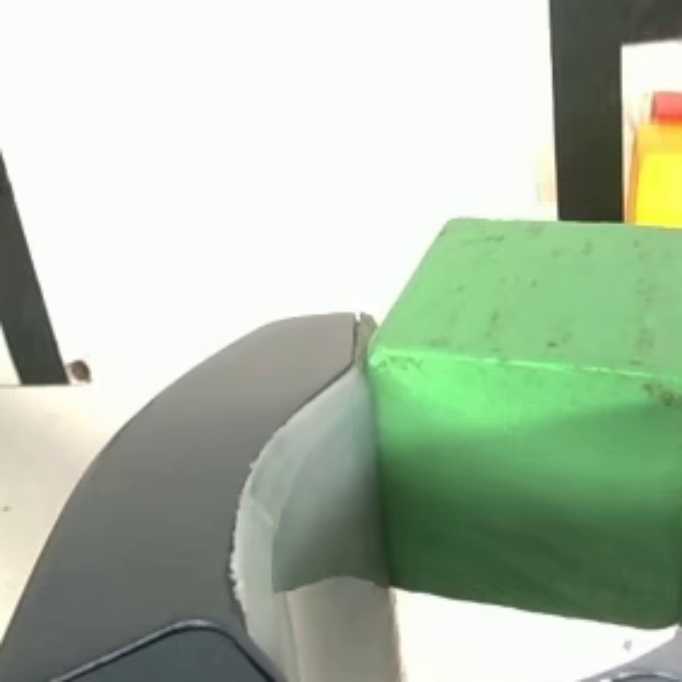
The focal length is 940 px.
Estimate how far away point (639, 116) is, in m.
0.249
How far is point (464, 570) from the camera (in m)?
0.114
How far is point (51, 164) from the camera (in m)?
0.291
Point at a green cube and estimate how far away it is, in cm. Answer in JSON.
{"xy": [493, 431], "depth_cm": 10.4}
